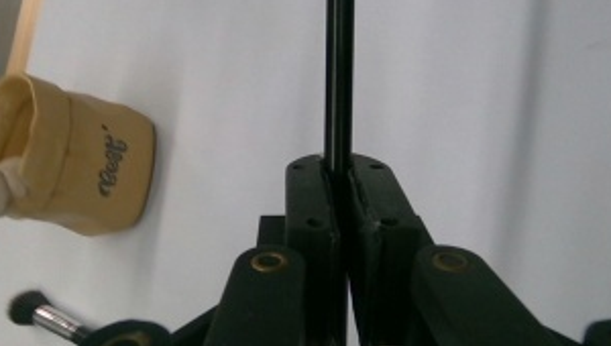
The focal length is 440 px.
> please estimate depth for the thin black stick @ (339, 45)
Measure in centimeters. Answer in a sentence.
The thin black stick @ (339, 45) is at a depth of 8.9 cm.
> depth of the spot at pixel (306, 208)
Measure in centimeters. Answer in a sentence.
In this image, the depth of the spot at pixel (306, 208) is roughly 8.5 cm.
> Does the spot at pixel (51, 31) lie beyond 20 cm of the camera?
yes
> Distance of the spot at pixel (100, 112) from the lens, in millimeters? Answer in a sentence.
Measured from the camera, the spot at pixel (100, 112) is 244 mm away.
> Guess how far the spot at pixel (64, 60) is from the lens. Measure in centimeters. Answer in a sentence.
The spot at pixel (64, 60) is at a depth of 35.4 cm.
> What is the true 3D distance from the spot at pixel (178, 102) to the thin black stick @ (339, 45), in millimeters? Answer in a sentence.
The real-world distance between the spot at pixel (178, 102) and the thin black stick @ (339, 45) is approximately 201 mm.
